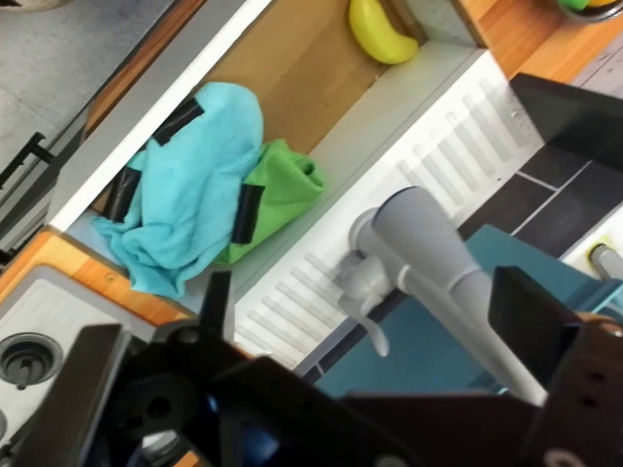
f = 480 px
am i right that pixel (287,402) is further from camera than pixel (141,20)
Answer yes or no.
no
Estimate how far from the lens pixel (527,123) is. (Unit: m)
0.431
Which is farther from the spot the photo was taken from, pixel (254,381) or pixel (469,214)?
pixel (469,214)
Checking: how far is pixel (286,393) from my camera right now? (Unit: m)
0.086
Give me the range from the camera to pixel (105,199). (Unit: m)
0.413
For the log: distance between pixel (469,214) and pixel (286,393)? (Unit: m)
0.401
